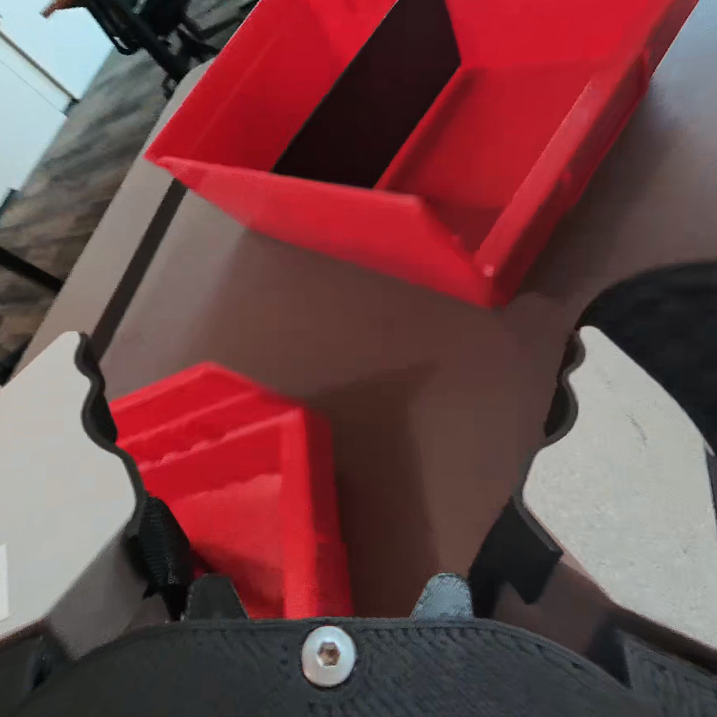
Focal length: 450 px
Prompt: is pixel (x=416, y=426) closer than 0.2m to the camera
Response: no

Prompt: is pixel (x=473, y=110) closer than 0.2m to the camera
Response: no

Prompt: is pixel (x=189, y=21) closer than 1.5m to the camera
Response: no

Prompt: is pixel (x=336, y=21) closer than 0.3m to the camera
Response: no

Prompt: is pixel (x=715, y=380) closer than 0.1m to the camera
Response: no

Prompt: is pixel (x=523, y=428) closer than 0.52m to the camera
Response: yes

